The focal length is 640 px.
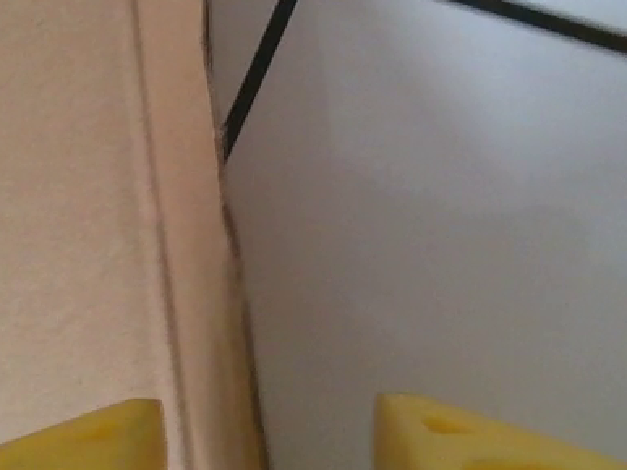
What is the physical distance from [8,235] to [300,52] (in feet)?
0.25

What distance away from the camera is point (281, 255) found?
12.4cm

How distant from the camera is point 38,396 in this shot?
0.13 metres

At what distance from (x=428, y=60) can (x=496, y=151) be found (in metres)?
0.02

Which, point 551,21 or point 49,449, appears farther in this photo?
point 551,21

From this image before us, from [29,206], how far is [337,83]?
0.07 metres

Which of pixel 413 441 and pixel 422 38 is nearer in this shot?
pixel 413 441

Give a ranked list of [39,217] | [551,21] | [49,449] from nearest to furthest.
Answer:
[49,449] → [551,21] → [39,217]

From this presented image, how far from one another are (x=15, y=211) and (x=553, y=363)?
0.11 meters

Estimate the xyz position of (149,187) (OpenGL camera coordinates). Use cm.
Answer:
(-3.3, 1.0, -12.8)

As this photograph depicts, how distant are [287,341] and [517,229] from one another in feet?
0.15

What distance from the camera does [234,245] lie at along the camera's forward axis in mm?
127

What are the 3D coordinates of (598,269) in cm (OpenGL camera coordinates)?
(4.7, -0.6, -11.1)

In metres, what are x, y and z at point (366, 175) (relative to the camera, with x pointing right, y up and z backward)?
(0.010, 0.011, -0.121)

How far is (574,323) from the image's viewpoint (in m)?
0.11

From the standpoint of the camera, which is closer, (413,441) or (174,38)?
(413,441)

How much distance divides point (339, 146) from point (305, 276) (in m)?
0.03

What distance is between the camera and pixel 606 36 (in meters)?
0.11

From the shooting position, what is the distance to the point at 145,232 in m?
0.13

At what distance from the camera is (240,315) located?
0.406 feet

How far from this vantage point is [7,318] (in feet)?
0.45

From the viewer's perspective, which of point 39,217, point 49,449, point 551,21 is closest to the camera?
point 49,449

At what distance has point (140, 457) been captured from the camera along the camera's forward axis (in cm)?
7.9
